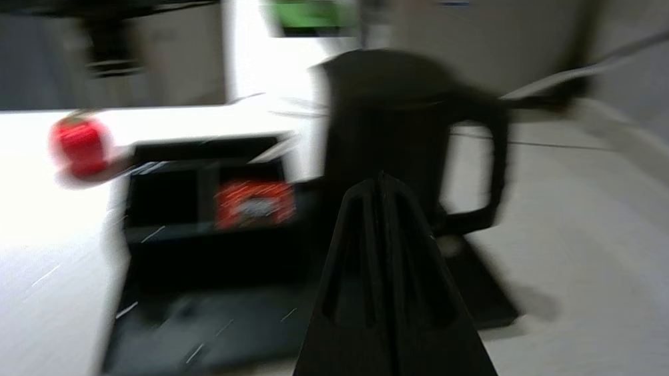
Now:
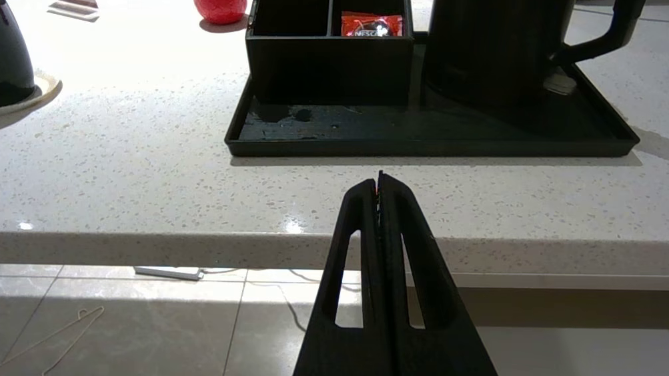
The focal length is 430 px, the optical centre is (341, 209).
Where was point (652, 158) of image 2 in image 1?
[534, 322]
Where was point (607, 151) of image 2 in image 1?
[496, 321]
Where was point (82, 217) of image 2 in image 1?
out of view
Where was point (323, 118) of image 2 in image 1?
[210, 314]
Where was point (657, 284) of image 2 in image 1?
out of view
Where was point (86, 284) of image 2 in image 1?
out of view
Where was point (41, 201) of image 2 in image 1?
out of view
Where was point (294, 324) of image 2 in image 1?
out of view
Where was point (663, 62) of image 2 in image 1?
[525, 193]
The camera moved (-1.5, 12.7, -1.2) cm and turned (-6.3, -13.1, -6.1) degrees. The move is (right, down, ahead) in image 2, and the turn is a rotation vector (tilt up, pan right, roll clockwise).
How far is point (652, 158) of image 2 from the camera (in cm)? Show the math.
Match in image 1: (534, 322)
Lens distortion: small
Corrected for the turn = (534, 322) rotated by (6.3, 13.1, 6.1) degrees = (647, 312)
Parallax in y = 312 − 158 = 154 px
Pixels from centre = 312 − 209 = 103 px
Depth = (focal length × move down − pixels from centre × move ahead) / parallax = (430 × 12.7 − 103 × (-1.2)) / 154 = (5461 − (-123.6)) / 154 = 5584.6 / 154 = 36.3 cm
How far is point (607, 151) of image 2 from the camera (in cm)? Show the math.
Match in image 1: (496, 321)
Lens distortion: small
Corrected for the turn = (496, 321) rotated by (6.3, 13.1, 6.1) degrees = (601, 304)
Parallax in y = 304 − 151 = 153 px
Pixels from centre = 304 − 209 = 95 px
Depth = (focal length × move down − pixels from centre × move ahead) / parallax = (430 × 12.7 − 95 × (-1.2)) / 153 = (5461 − (-114)) / 153 = 5575 / 153 = 36.4 cm
